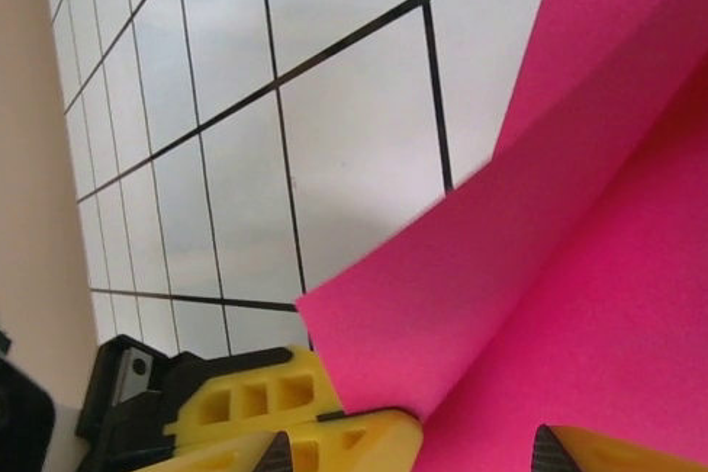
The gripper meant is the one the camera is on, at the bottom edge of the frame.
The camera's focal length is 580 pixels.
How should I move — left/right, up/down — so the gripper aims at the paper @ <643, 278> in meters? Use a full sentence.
Move 0.05m to the right and 0.01m up to align with the paper @ <643, 278>.

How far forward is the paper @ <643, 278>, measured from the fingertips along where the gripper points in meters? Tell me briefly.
About 0.04m.

